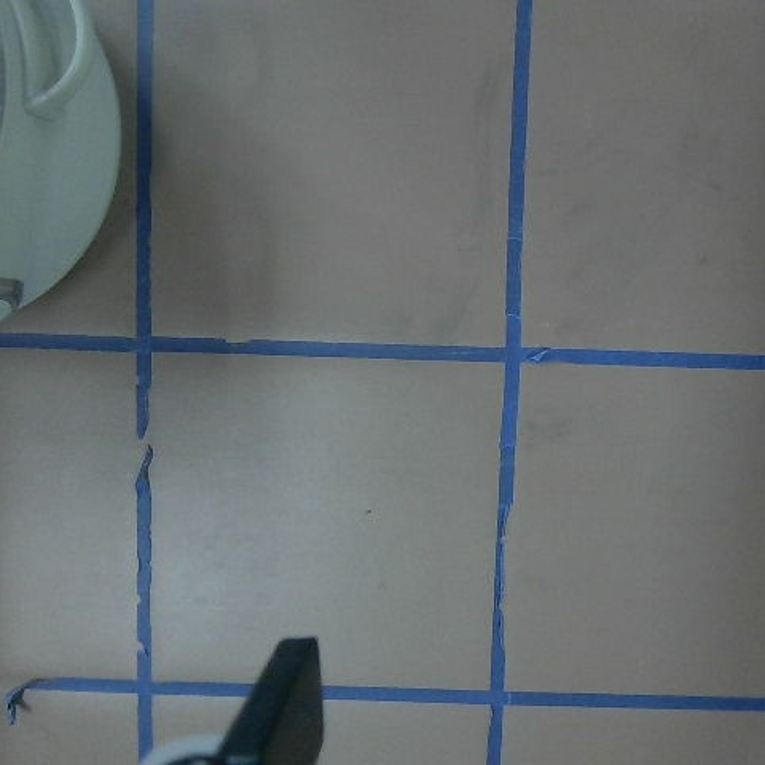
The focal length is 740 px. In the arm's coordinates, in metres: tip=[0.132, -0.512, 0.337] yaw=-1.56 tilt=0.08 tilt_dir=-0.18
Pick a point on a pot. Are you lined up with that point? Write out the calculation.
Pot: pixel (37, 160)
Spot straight below the gripper: (501, 458)
Error right in the image ~ -0.233 m
Error up in the image ~ 0.173 m
Image right, in the arm's axes = (cos(yaw), sin(yaw)) = (cos(-1.56), sin(-1.56)) = (0.011, -1.000)
Image up, in the arm's axes = (-sin(yaw), cos(yaw)) = (1.000, 0.011)
Move = error right * image right + error up * image up = -0.233 * (0.011, -1.000) + 0.173 * (1.000, 0.011) = (0.170, 0.235) m
New position = tip + move = (0.132, -0.512) + (0.170, 0.235) = (0.302, -0.277) m
Distance to move = sqrt(0.170**2 + 0.235**2) = 0.290 m
Lined up (within 0.02 m)? 0.290 >= 0.02, so no
